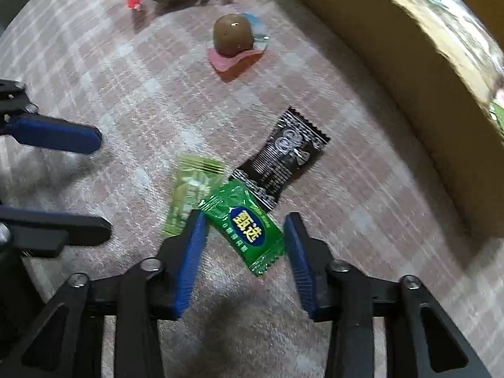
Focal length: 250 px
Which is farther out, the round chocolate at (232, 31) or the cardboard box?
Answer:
The round chocolate
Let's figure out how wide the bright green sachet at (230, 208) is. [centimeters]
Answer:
Approximately 2.3 centimetres
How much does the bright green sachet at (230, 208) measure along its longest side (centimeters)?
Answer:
Approximately 4.7 centimetres
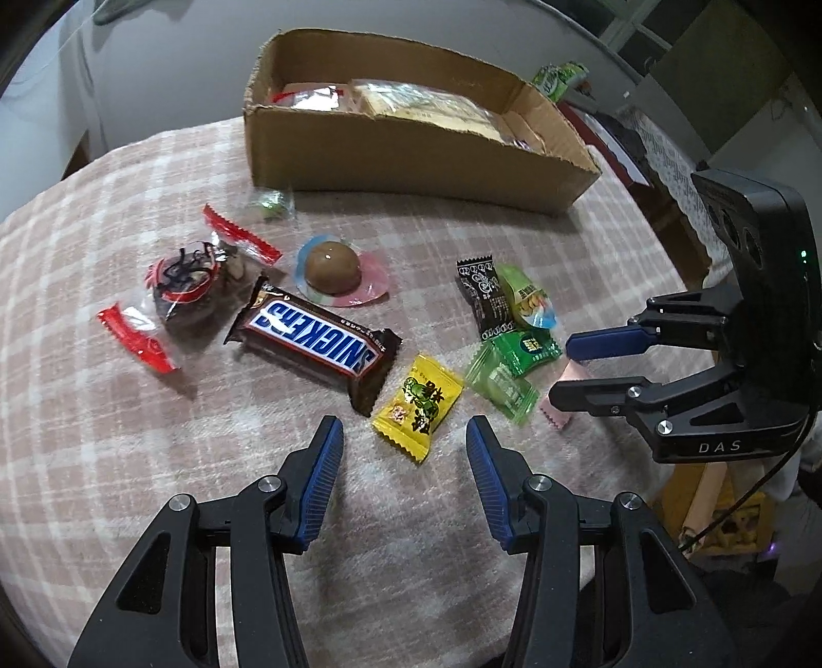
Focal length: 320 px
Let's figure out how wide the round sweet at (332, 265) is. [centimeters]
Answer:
Approximately 2.8 centimetres
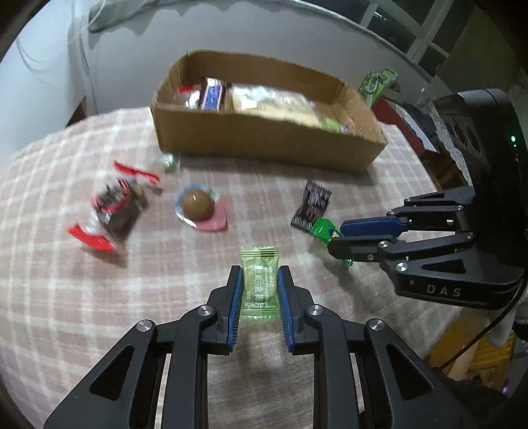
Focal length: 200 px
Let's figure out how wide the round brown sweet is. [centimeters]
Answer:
Approximately 2.7 centimetres
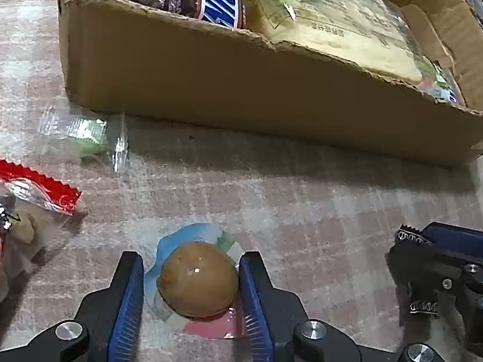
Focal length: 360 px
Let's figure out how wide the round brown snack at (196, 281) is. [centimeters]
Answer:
Approximately 2.8 centimetres
